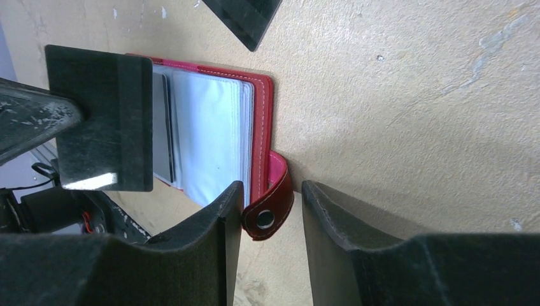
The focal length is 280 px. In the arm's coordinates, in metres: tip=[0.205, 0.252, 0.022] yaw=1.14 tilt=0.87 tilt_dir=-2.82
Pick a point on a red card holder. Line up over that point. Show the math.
Red card holder: at (265, 213)
Going straight down, the gripper lands at: (272, 185)
Offset right in the picture ≈ 0.006 m, after correcting for the viewing angle (in raw pixels, the point is left of the landing spot)
Offset up in the picture ≈ -0.009 m
Picture right, in the arm's axes = (cos(yaw), sin(yaw)) = (cos(1.14), sin(1.14)) = (0.418, 0.909)
Picture up, in the arm's axes = (-sin(yaw), cos(yaw)) = (-0.909, 0.418)
Move = offset right × picture right + offset up × picture up = 0.006 × (0.418, 0.909) + (-0.009) × (-0.909, 0.418) = (0.011, 0.002) m
Target = tip + move = (0.205, 0.252) + (0.011, 0.002) = (0.216, 0.254) m
Length of the move = √(0.011² + 0.002²) = 0.011 m
Lined up before moving (within 0.02 m)? 0.011 < 0.02, so yes
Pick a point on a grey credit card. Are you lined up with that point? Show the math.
Grey credit card: at (162, 137)
Going straight down, the gripper lands at: (272, 185)
Offset right in the picture ≈ -0.112 m
Offset up in the picture ≈ 0.010 m
Picture right, in the arm's axes = (cos(yaw), sin(yaw)) = (cos(1.14), sin(1.14)) = (0.418, 0.909)
Picture up, in the arm's axes = (-sin(yaw), cos(yaw)) = (-0.909, 0.418)
Move = offset right × picture right + offset up × picture up = -0.112 × (0.418, 0.909) + 0.010 × (-0.909, 0.418) = (-0.056, -0.098) m
Target = tip + move = (0.205, 0.252) + (-0.056, -0.098) = (0.149, 0.154) m
Length of the move = √((-0.056)² + (-0.098)²) = 0.113 m
Lined up (within 0.02 m)? 0.113 ≥ 0.02, so no
